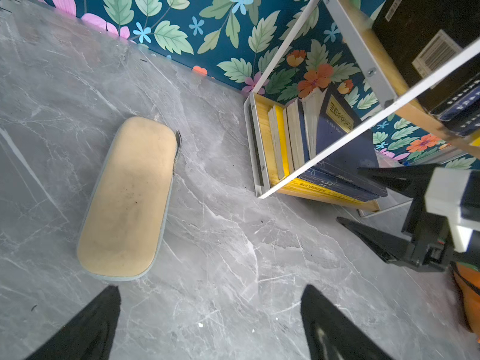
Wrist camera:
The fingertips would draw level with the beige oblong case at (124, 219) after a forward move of 97 mm.
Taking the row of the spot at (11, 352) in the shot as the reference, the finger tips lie above it.
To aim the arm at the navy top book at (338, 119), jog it 221 mm right and 24 mm up.
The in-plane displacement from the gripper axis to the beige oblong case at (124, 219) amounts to 81 mm left and 28 mm down.
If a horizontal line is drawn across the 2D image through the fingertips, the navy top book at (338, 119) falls above it.
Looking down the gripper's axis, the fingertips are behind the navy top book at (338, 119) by 287 mm.
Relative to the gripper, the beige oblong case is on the left.
